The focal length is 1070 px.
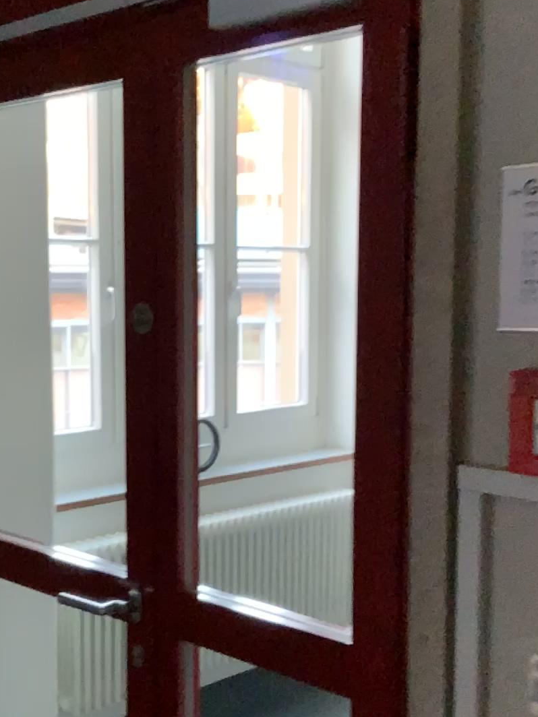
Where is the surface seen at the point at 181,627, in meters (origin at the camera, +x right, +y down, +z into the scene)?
(-0.16, 0.49, 1.93)

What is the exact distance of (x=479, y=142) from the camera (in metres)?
1.44

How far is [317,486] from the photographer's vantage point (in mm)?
4713

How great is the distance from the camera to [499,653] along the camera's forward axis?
147cm

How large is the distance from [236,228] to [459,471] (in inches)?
134

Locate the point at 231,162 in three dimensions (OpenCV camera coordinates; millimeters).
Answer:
(-166, -860, 4747)

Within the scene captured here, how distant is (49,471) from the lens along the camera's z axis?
353cm

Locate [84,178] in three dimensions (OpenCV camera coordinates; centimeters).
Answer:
(-73, -71, 422)

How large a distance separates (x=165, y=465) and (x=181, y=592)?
0.78ft

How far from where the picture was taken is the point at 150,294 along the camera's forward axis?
75.8 inches

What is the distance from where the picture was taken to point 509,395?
4.67 ft

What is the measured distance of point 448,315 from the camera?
1.46m

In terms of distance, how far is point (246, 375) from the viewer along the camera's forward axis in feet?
16.0

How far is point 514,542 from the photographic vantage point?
1445 mm
